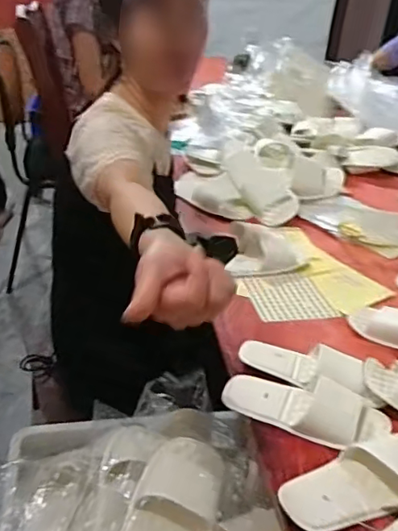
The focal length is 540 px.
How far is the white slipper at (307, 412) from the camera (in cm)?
77.4
